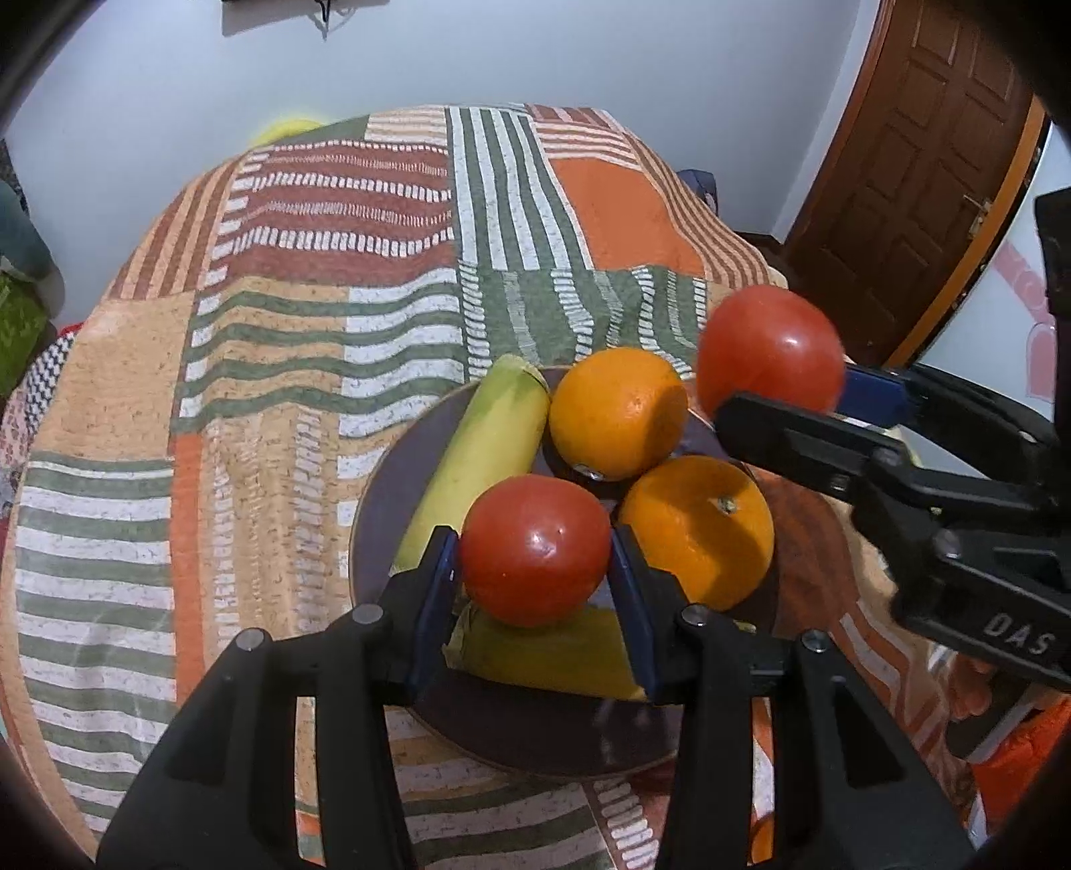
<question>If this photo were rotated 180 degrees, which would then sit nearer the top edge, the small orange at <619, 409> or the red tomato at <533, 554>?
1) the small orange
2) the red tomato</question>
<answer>2) the red tomato</answer>
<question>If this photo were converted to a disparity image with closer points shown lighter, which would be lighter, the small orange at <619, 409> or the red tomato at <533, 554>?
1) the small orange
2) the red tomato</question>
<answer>2) the red tomato</answer>
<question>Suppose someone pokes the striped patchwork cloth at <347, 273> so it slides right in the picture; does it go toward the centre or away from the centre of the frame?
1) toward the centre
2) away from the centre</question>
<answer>1) toward the centre</answer>
